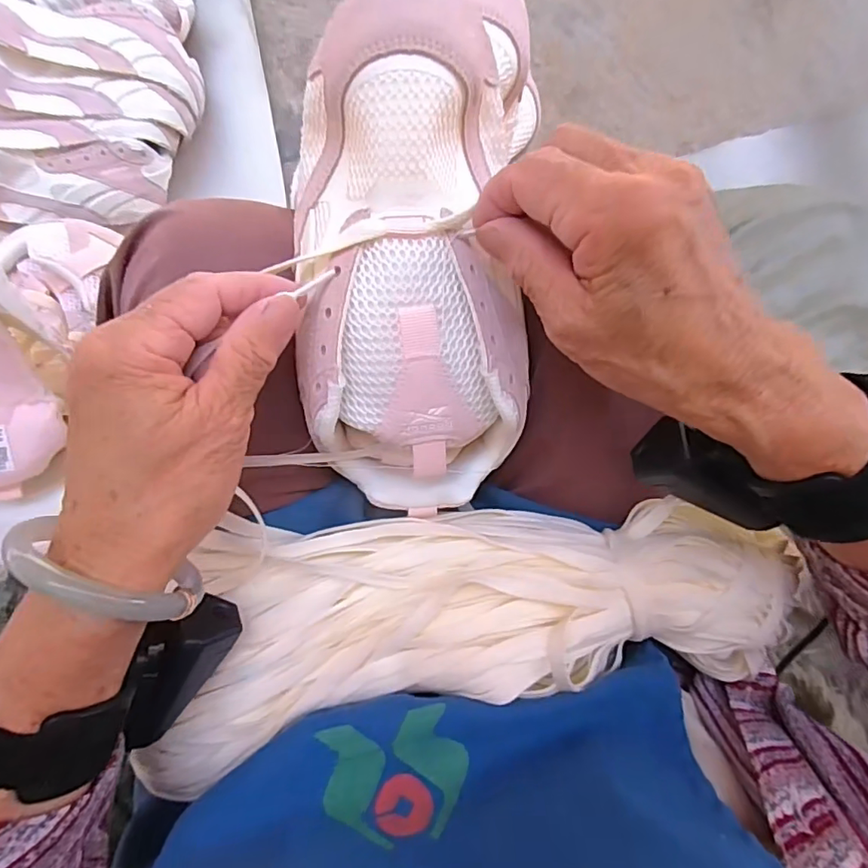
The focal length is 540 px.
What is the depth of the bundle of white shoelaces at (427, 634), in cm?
26.6
